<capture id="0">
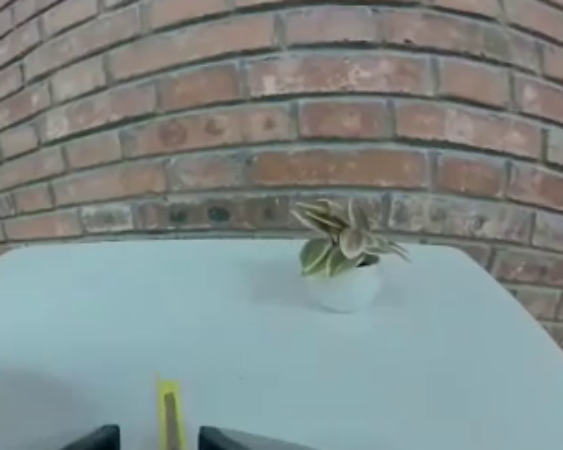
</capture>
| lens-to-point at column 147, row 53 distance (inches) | 13.7 |
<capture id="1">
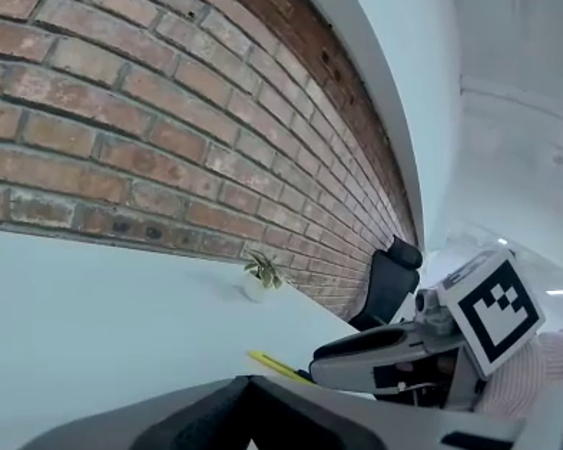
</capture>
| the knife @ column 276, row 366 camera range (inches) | 7.7 |
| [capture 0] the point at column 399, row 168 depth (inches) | 15.3 |
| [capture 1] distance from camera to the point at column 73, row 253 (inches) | 8.8 |
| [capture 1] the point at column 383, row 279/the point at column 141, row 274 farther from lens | point at column 383, row 279 |
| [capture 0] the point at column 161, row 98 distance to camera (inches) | 14.4 |
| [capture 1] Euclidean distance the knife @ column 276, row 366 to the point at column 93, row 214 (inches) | 13.9 |
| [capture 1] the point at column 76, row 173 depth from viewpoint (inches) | 9.5 |
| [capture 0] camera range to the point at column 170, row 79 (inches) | 14.1 |
